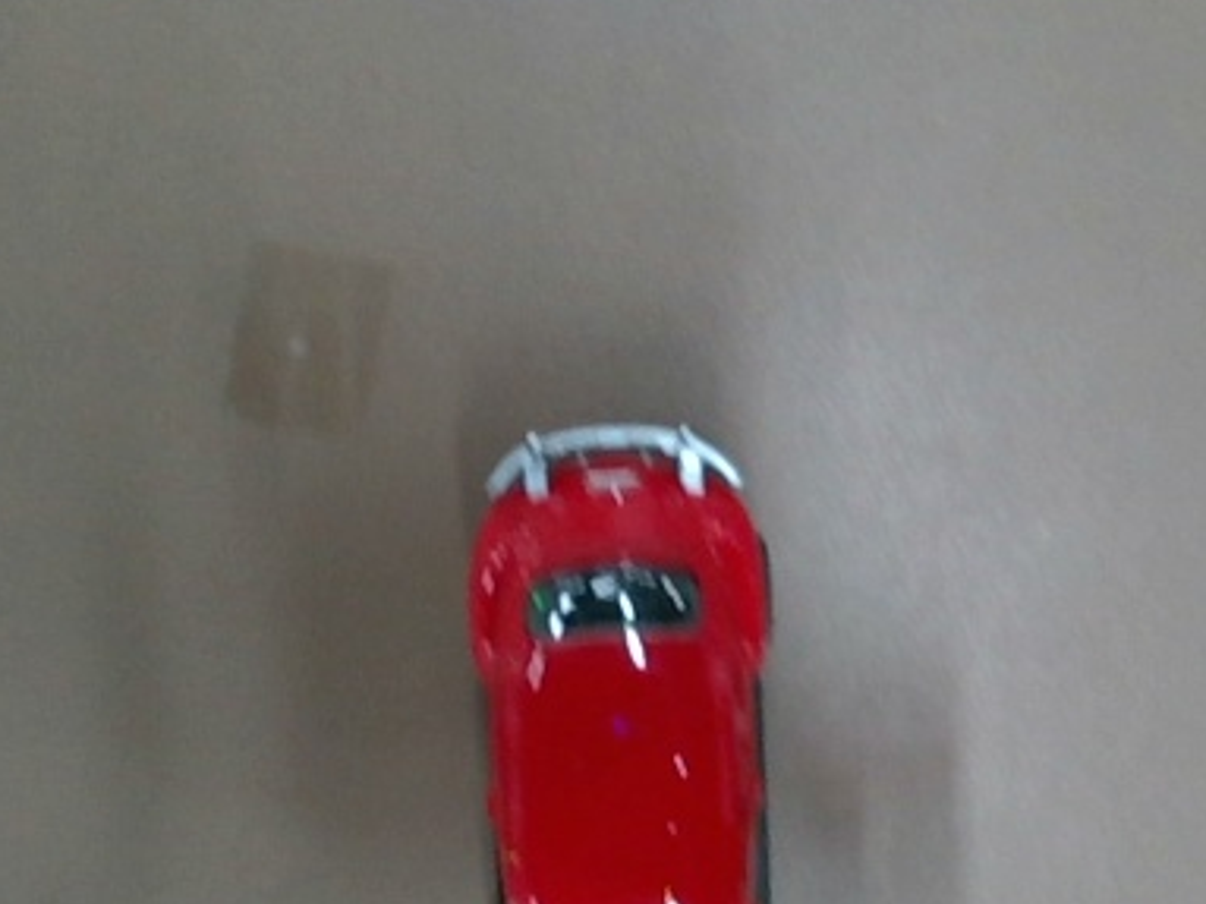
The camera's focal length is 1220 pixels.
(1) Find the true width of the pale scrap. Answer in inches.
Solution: 0.9 inches.
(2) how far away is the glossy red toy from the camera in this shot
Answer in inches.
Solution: 6.8 inches.
